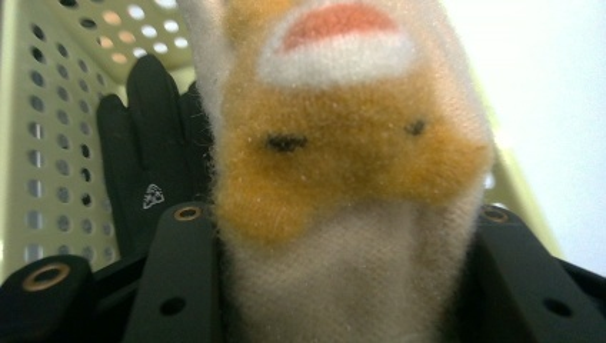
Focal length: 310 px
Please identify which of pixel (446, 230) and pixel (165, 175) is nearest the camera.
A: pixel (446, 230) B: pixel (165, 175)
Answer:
A: pixel (446, 230)
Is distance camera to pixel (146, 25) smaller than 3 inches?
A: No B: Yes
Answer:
A: No
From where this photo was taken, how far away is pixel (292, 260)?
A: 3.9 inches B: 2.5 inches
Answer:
B: 2.5 inches
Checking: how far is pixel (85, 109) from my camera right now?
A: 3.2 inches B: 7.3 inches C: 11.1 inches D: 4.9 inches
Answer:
B: 7.3 inches
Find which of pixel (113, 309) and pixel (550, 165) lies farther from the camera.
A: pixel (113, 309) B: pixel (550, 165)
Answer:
B: pixel (550, 165)
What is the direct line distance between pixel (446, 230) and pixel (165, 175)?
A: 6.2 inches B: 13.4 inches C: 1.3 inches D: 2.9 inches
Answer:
A: 6.2 inches
